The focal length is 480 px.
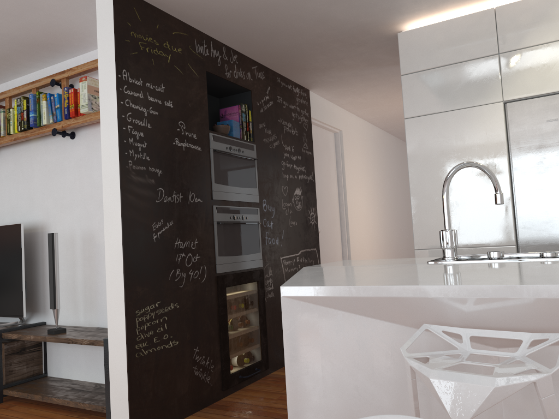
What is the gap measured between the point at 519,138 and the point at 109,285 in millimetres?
2609

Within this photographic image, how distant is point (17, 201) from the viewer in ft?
13.1

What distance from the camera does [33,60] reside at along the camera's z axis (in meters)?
3.69

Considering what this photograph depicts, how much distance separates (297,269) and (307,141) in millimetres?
1263

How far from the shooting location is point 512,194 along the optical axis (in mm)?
3081

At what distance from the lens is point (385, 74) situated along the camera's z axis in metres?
4.49

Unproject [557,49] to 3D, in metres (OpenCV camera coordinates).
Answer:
(1.68, -0.97, 2.93)

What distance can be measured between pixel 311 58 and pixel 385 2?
97 centimetres

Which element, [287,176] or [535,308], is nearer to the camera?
[535,308]

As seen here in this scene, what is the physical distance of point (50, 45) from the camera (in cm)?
343

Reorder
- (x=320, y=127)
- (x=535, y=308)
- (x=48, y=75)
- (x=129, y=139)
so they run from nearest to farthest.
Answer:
1. (x=535, y=308)
2. (x=129, y=139)
3. (x=48, y=75)
4. (x=320, y=127)

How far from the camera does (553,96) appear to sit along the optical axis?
9.66 ft

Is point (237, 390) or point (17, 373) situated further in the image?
point (17, 373)

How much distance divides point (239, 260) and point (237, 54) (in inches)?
62.1

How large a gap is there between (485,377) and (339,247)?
434 cm

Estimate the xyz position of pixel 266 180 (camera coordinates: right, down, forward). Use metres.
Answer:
(-0.11, -0.23, 3.95)

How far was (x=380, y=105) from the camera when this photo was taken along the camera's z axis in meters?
5.56

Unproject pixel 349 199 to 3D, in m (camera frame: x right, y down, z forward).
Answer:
(0.79, -0.12, 5.52)

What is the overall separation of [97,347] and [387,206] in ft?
14.7

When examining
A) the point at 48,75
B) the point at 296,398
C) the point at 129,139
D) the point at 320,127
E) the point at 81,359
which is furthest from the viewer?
the point at 320,127

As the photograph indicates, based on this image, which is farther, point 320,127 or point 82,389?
point 320,127

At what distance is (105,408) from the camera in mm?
2911

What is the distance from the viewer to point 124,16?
9.00 feet
